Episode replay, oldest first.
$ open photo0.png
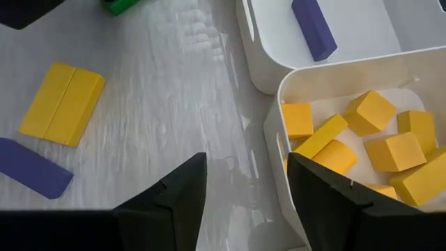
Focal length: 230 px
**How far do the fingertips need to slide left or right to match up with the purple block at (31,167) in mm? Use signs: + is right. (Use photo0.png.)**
-188

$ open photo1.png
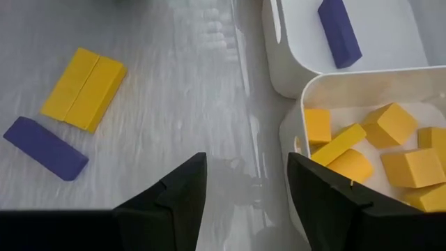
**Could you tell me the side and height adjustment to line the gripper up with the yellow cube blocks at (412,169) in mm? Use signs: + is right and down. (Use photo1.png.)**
157, 49

